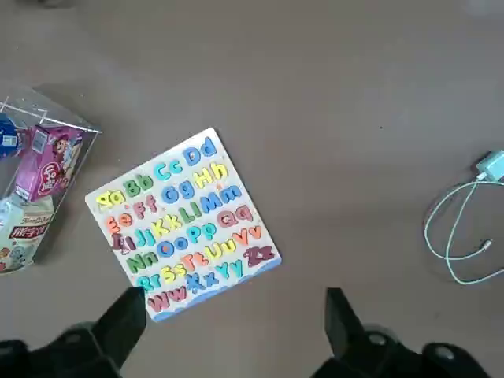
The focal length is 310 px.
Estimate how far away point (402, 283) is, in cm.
61.2
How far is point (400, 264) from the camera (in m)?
0.608
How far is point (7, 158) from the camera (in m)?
0.496
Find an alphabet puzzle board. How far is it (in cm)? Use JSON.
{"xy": [183, 223], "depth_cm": 60.8}
